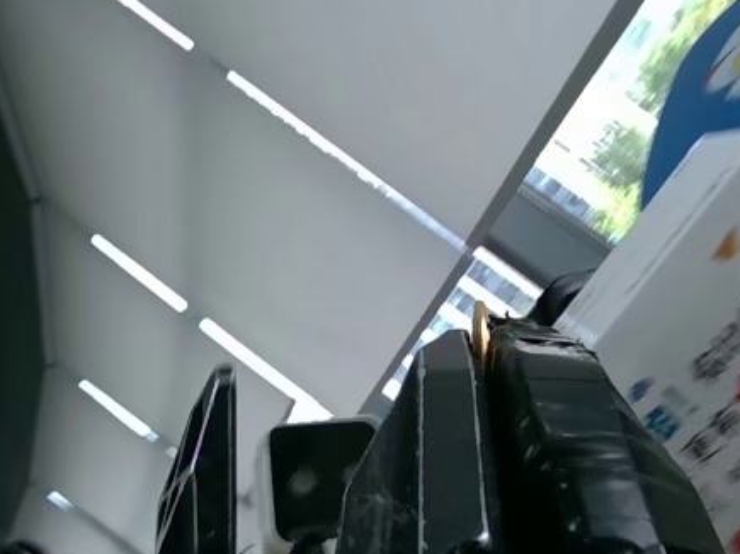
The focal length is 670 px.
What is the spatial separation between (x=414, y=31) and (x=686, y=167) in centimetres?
70.2

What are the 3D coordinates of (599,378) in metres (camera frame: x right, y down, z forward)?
(0.024, 0.011, 0.071)

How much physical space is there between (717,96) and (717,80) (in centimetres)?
1.7

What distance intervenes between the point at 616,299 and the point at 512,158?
0.743 meters

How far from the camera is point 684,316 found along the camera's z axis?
9.90 inches

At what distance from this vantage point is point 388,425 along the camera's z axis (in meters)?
0.073

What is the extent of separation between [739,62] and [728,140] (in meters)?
0.200

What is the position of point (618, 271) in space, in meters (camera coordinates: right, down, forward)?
(0.117, -0.002, 0.314)

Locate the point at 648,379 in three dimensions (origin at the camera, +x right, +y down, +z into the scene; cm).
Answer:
(10.9, 4.1, 26.0)

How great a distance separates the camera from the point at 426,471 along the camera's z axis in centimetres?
6.1

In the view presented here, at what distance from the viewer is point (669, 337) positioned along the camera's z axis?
0.255 metres

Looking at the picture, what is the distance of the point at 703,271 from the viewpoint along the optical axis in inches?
9.72

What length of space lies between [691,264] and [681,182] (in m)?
0.077

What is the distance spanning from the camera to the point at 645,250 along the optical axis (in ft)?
0.943

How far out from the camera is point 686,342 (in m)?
0.253

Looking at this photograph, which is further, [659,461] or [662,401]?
[662,401]

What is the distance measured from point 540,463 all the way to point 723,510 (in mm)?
245

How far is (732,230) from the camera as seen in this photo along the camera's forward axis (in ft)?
0.791

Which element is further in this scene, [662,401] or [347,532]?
[662,401]

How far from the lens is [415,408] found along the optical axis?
2.85 inches
